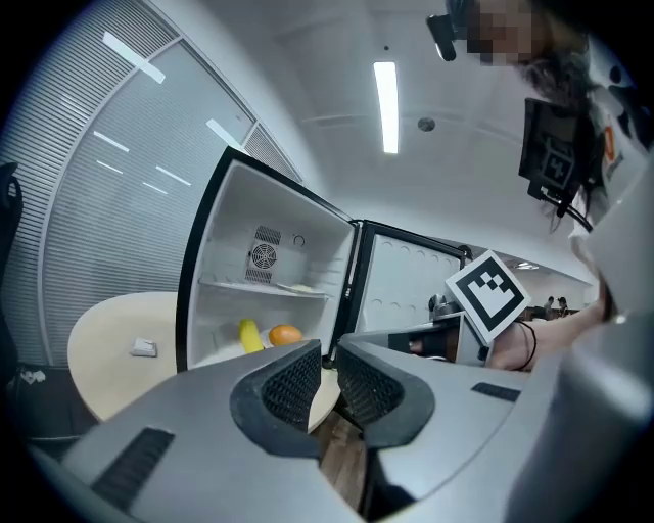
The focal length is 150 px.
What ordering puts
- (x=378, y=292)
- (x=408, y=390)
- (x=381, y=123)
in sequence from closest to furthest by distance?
(x=408, y=390) < (x=378, y=292) < (x=381, y=123)

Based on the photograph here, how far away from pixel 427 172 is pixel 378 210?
4.065 feet

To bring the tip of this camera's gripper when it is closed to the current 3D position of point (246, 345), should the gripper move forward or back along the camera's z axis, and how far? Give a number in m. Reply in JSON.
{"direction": "forward", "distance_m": 0.203}

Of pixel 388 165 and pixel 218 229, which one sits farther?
pixel 388 165

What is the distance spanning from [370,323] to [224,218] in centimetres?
53.0

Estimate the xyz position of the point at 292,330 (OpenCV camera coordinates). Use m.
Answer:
(-0.095, 0.186, 0.392)

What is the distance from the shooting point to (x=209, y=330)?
359 mm

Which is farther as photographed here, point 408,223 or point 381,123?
point 408,223

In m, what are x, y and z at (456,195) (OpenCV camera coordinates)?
(2.232, -1.159, 2.106)

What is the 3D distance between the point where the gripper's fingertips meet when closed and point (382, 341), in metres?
0.05

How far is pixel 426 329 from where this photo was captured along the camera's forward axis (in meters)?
0.12

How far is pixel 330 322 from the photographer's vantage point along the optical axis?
17.80 inches

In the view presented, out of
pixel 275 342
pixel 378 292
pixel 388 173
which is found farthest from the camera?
pixel 388 173

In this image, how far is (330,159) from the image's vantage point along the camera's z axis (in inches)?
105.43

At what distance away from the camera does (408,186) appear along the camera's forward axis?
8.069 feet

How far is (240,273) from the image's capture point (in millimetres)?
445

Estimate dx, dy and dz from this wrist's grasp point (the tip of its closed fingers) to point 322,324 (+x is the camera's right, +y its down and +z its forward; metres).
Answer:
(-0.025, 0.146, 0.361)

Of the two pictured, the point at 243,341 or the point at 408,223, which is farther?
the point at 408,223

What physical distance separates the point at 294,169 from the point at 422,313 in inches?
85.95

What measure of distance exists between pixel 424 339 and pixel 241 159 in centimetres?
39.0

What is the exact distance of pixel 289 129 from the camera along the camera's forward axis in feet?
5.30

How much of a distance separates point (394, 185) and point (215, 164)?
9.035 feet

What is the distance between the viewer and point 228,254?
0.41m

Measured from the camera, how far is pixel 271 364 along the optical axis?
0.07 metres

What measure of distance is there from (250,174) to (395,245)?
42.8cm

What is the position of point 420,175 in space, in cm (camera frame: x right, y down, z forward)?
(172.8, -162.6, 240.7)

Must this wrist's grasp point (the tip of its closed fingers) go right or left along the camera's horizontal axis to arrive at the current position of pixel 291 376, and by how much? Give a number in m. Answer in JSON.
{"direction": "left", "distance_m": 0.028}
